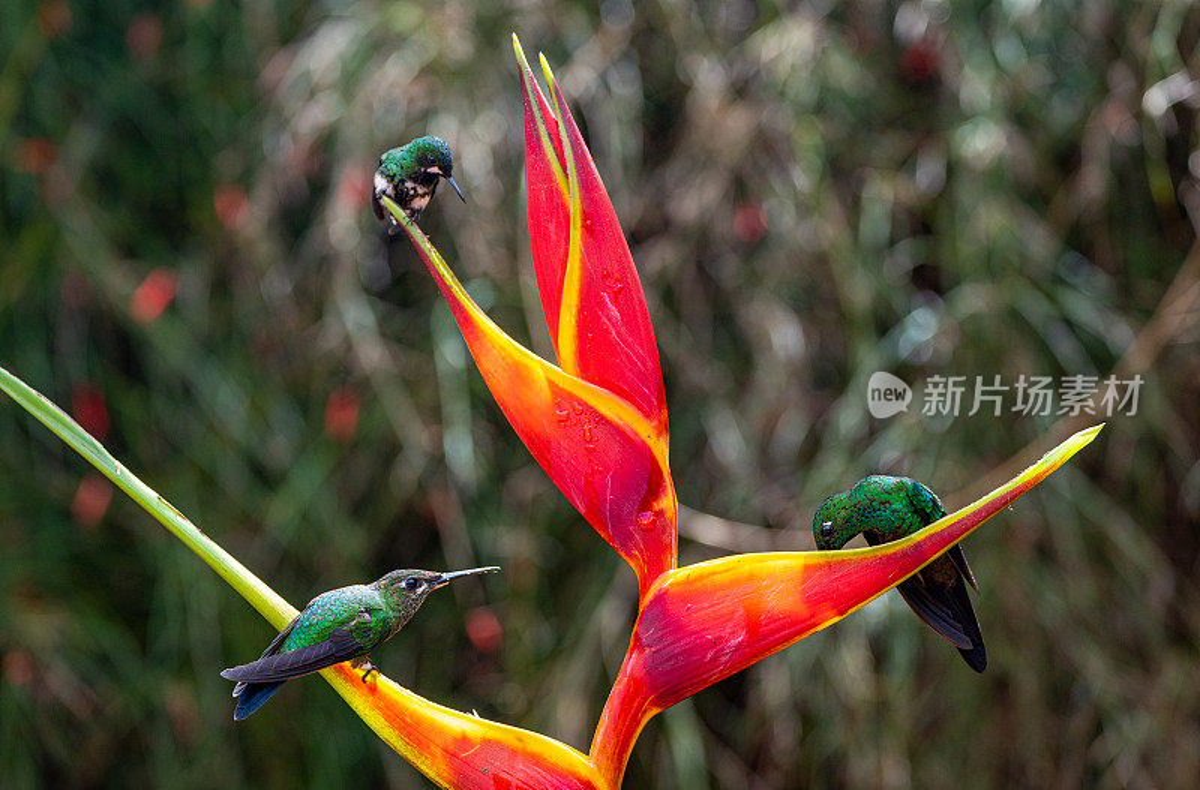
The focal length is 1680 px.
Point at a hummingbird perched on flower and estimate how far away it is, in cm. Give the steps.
Pixel: (338, 633)
Opposite edges: (236, 690), (494, 567)
Apparent size = √((494 - 236)² + (690 - 567)²) = 286 px
Real size ≈ 9.8 cm
Distance = focal length · real size / apparent size = 1680 · 9.8 / 286 = 57.6 cm
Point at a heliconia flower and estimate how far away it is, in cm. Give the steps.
Pixel: (590, 344)
Opposite edges: (513, 42), (644, 591)
Apparent size = √((644 - 513)² + (591 - 42)²) = 564 px
Real size ≈ 20.7 cm
Distance = focal length · real size / apparent size = 1680 · 20.7 / 564 = 61.7 cm
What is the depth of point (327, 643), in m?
0.572
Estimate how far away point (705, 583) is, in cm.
60.1
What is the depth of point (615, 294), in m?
0.620
